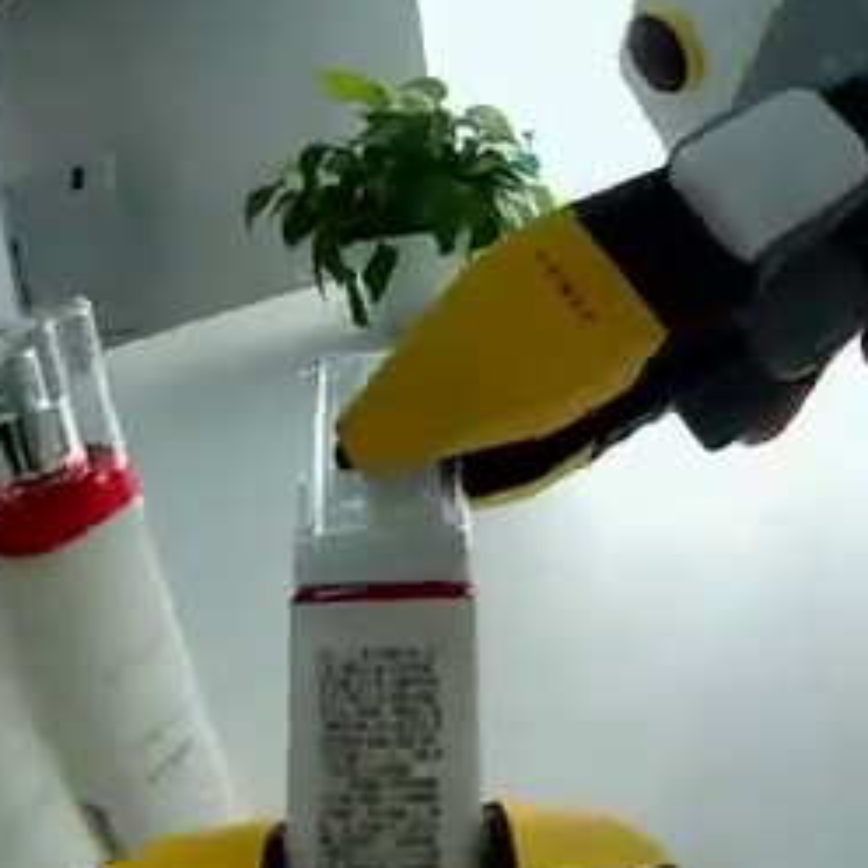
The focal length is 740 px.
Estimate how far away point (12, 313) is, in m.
2.74
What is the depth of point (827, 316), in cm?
10.9
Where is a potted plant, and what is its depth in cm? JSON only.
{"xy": [425, 187], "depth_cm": 82.1}
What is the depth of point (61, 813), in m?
0.15
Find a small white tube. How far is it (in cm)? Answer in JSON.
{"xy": [386, 775], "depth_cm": 9.7}
